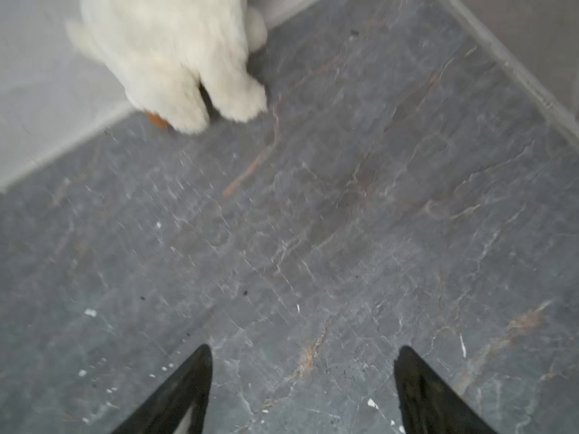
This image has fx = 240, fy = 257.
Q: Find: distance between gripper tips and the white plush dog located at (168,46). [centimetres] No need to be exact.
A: about 24 cm
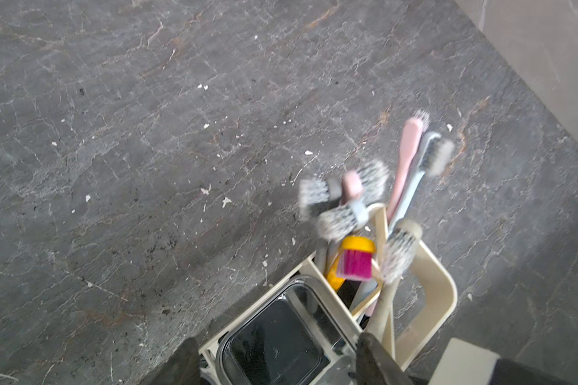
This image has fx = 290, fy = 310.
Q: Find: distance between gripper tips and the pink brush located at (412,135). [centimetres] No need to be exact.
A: about 11 cm
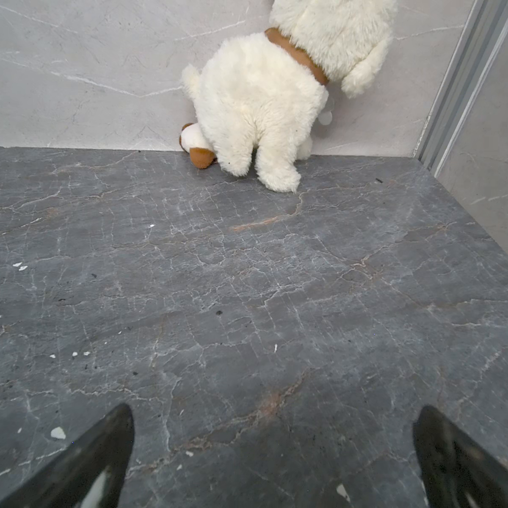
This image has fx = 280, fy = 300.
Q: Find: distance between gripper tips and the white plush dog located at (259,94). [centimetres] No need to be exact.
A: about 28 cm
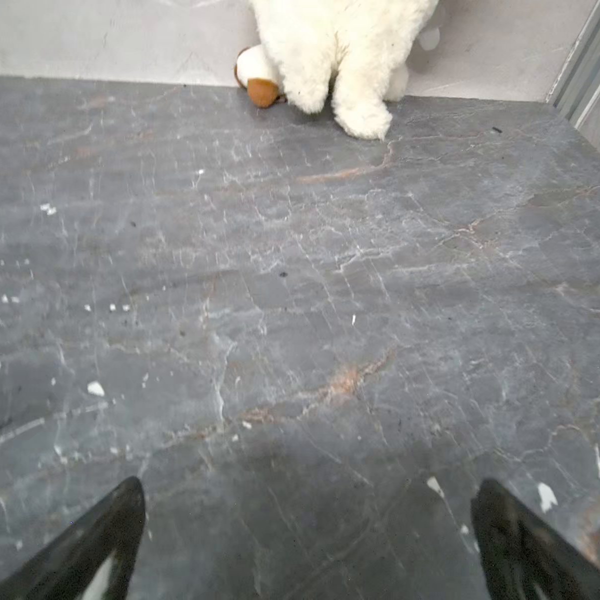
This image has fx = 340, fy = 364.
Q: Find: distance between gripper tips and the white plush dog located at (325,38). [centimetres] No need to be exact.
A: about 29 cm
